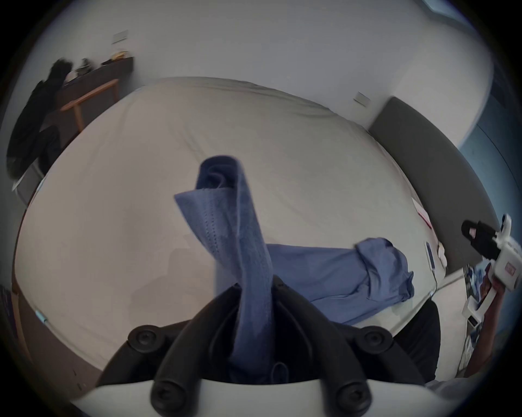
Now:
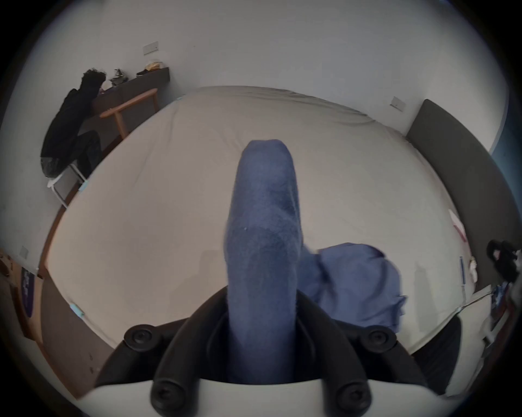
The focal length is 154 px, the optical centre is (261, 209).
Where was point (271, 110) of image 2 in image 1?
[227, 100]
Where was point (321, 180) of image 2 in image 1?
[269, 168]
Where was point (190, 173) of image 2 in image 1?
[133, 164]
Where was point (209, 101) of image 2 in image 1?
[166, 92]
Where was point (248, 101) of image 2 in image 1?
[205, 91]
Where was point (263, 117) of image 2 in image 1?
[216, 107]
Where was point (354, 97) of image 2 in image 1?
[316, 91]
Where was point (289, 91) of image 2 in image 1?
[250, 83]
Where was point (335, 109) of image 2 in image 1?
[295, 102]
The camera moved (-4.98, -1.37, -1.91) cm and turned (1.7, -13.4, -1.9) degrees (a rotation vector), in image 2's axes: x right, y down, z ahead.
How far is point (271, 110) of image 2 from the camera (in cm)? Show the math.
In image 1: (227, 100)
Lens distortion: too large to triangulate
Depth ≈ 66.4 cm
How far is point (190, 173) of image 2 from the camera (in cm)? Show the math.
In image 1: (133, 164)
Lens distortion: too large to triangulate
Depth ≈ 37.1 cm
